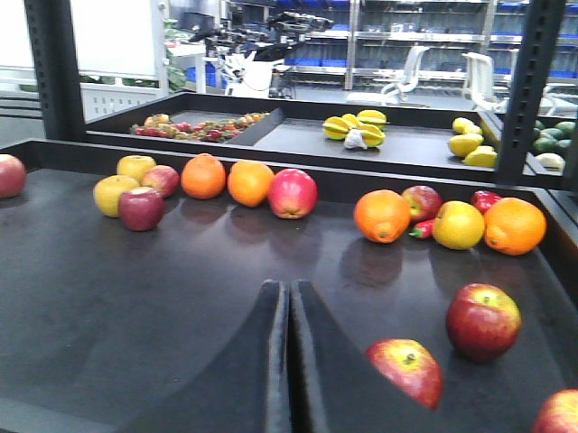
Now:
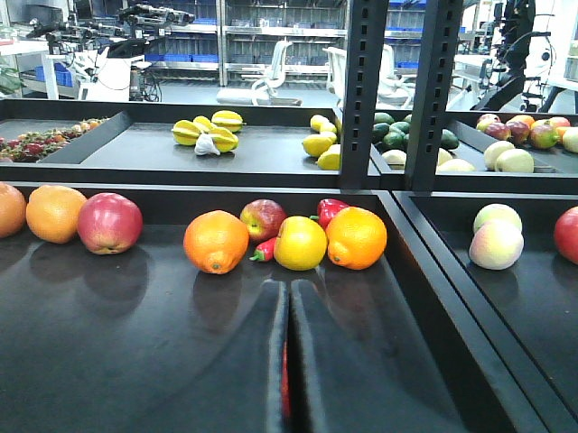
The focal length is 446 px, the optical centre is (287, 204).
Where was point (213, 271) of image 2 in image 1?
[379, 239]
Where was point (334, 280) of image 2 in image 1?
[489, 261]
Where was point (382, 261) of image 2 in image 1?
[536, 251]
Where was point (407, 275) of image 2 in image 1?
[566, 262]
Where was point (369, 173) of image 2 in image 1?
[524, 172]
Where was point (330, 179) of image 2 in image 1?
[483, 174]
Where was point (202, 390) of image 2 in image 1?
on the gripper
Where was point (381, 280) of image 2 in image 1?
[536, 266]
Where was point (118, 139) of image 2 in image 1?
[276, 131]
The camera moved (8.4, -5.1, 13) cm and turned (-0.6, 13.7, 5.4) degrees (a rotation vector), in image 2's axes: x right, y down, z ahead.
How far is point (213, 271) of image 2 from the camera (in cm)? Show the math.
Match in image 1: (379, 239)
Lens distortion: small
With the camera's turn undone = (379, 239) rotated by (0.6, -13.7, -5.4) degrees = (274, 230)
Parallax in x = 274 - 213 = 61 px
Pixels from centre = 274 - 287 = -13 px
Depth = (focal length * move right - pixels from centre * move ahead) / parallax = (446 * 8.4 - (-13) * 13) / 61 = (3746.4 - (-169)) / 61 = 3915.4 / 61 = 64.2 cm
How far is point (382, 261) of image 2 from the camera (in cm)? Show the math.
Match in image 1: (536, 251)
Lens distortion: small
With the camera's turn undone = (536, 251) rotated by (0.6, -13.7, -5.4) degrees = (413, 225)
Parallax in y = 225 - 261 = -36 px
Pixels from centre = 225 - 204 = 21 px
Depth = (focal length * move down - pixels from centre * move ahead) / parallax = (446 * (-5.1) - 21 * 13) / (-36) = (-2274.6 - 273) / (-36) = -2547.6 / (-36) = 70.8 cm
